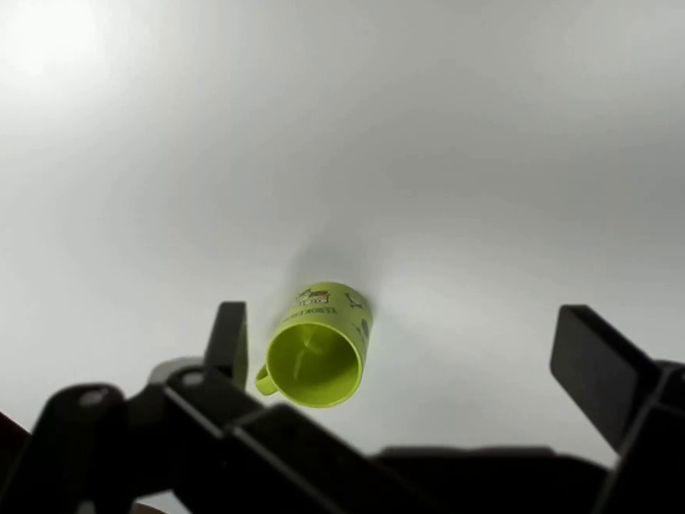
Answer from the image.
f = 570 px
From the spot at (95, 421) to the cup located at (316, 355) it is 48.9 centimetres.
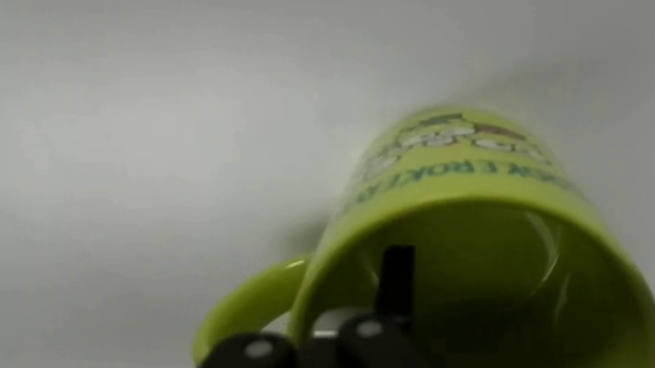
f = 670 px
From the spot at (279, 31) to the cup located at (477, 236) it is 9.6 centimetres.
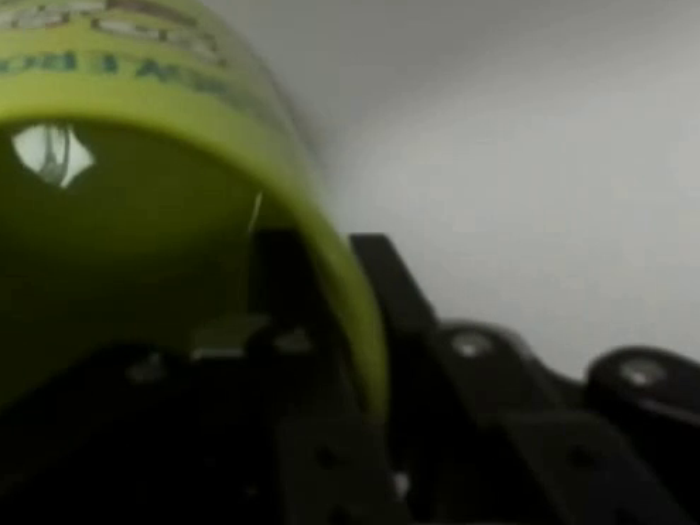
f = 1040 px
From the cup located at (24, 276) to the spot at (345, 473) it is 13.0 centimetres.
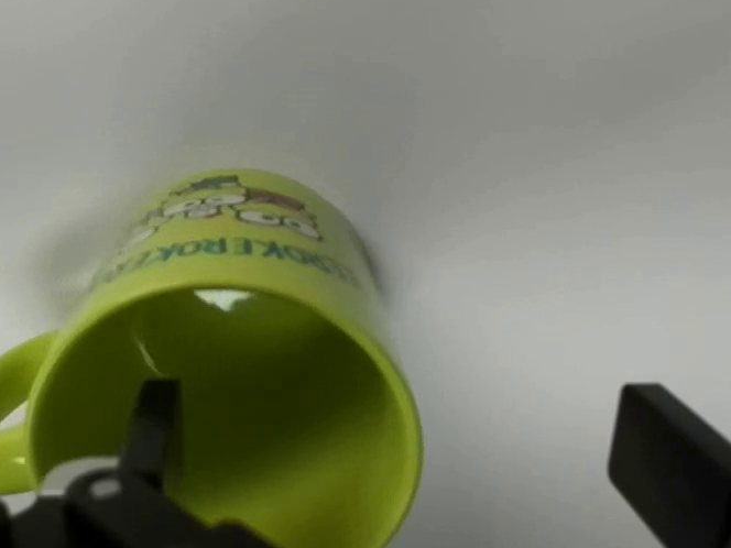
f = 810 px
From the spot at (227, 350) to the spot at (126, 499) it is 14.9 centimetres.
